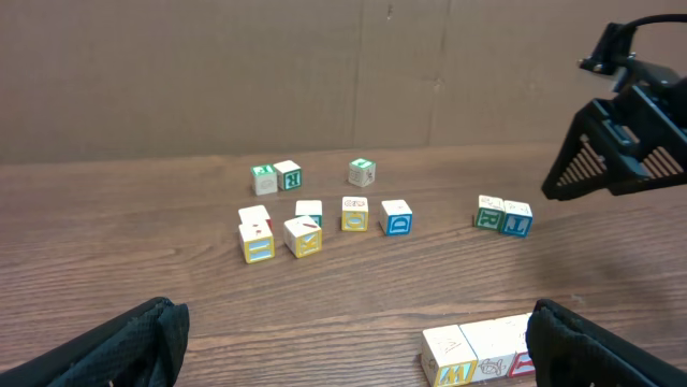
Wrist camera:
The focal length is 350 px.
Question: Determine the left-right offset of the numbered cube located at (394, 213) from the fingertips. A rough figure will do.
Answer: It comes to 0.06 metres to the right.

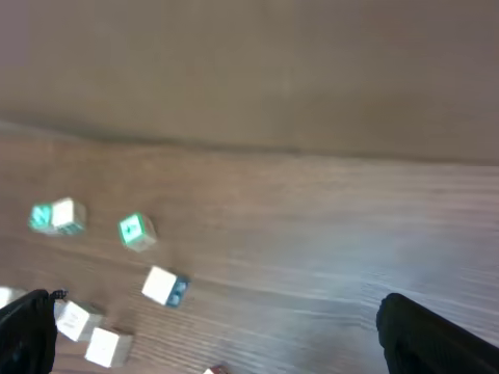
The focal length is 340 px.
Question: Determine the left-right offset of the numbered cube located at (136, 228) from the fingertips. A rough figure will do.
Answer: It comes to 0.10 metres to the left.

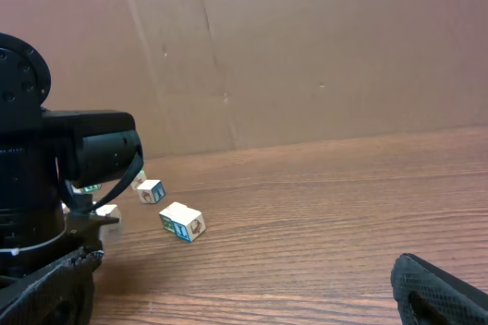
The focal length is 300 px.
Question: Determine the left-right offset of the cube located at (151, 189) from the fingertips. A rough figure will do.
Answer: It comes to 0.17 metres to the left.

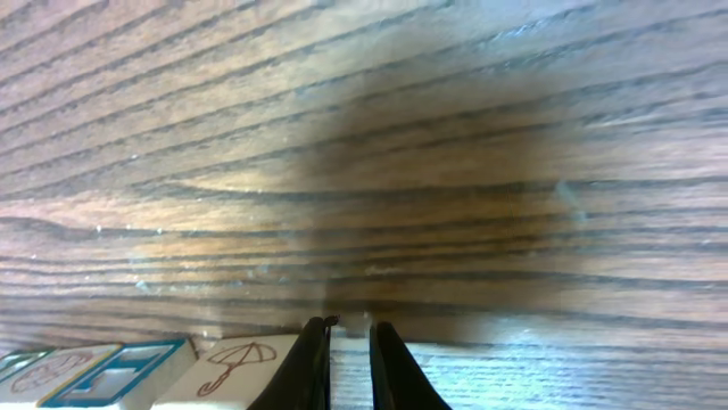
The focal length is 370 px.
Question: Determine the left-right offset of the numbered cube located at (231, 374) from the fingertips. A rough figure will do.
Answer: It comes to 0.03 metres to the left.

